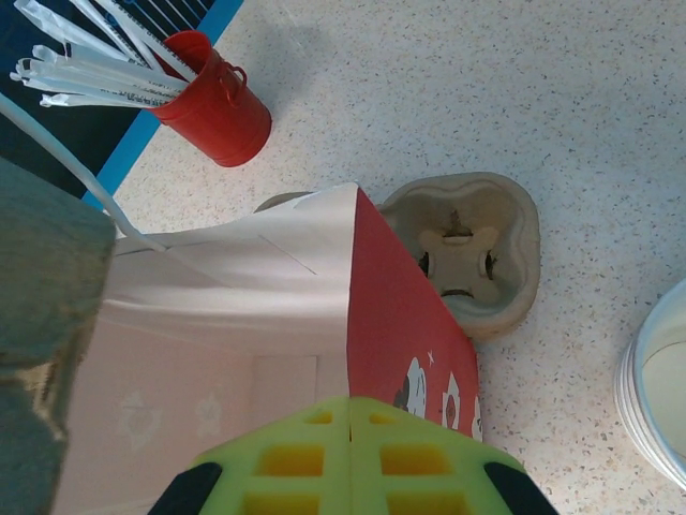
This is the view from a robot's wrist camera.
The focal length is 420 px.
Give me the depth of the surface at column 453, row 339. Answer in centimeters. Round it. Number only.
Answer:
22
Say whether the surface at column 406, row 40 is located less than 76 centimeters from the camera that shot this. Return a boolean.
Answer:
True
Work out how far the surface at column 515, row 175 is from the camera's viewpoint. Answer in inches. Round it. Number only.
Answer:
14
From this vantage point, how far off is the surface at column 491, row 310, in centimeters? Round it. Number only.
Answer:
25
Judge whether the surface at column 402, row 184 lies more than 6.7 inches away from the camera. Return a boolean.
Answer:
True
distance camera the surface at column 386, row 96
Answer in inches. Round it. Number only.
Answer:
18
